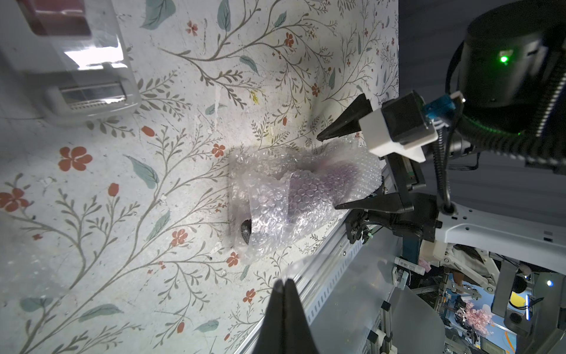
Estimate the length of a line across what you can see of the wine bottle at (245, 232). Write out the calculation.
True size ≈ 2.3 cm
Edge pixels: (245, 220), (245, 243)
Size in the image = 243 - 220 = 23 px
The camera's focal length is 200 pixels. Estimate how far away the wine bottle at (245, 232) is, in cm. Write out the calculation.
Distance = focal length · true size / size in the image = 200 · 2.3 / 23 = 20.0 cm
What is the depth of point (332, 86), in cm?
32.9
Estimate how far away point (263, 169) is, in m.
0.24
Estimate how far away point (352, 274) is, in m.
0.50
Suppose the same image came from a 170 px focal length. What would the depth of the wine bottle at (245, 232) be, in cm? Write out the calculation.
Distance = focal length · true size / size in the image = 170 · 2.3 / 23 = 17.0 cm
